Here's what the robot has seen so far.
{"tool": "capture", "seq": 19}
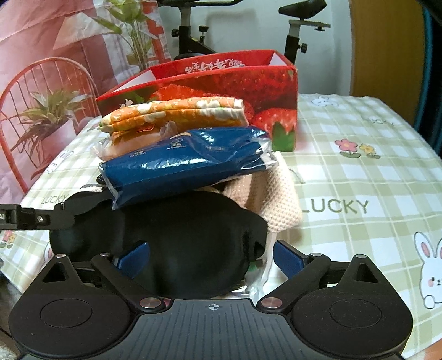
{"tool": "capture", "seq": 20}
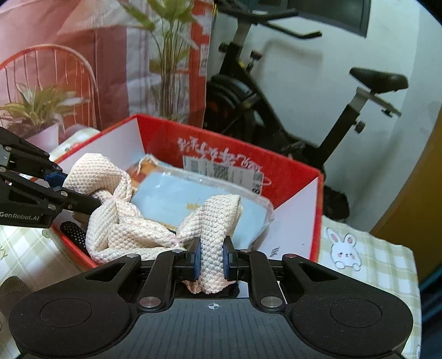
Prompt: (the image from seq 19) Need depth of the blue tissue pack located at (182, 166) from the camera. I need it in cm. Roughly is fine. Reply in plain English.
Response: By my estimate, the blue tissue pack located at (182, 166) is 14 cm from the camera.

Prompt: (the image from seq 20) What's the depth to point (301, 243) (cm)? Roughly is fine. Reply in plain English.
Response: The distance between the lens and point (301, 243) is 18 cm.

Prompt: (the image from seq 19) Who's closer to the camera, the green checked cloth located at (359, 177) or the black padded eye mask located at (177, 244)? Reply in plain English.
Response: Of the green checked cloth located at (359, 177) and the black padded eye mask located at (177, 244), the shallower in depth is the black padded eye mask.

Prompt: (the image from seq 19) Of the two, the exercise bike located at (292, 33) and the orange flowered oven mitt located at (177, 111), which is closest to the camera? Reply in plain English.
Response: Looking at the exercise bike located at (292, 33) and the orange flowered oven mitt located at (177, 111), the camera sits closer to the orange flowered oven mitt.

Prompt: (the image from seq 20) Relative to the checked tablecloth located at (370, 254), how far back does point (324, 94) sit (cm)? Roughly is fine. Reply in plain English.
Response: The depth of point (324, 94) exceeds that of the checked tablecloth located at (370, 254) by 56 cm.

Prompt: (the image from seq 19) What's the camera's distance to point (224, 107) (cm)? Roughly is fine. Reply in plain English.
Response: The distance between the lens and point (224, 107) is 18 cm.

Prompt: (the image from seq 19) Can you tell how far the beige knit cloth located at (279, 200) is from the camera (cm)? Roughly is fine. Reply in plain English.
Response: By my estimate, the beige knit cloth located at (279, 200) is 17 cm from the camera.

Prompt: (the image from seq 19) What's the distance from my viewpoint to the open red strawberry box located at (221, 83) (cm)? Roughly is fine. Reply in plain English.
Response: The open red strawberry box located at (221, 83) lies at roughly 23 cm from the camera.

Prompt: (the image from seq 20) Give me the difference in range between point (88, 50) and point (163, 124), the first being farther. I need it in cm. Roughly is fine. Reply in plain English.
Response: Relative to the camera, point (88, 50) is deeper than point (163, 124) by 10 cm.

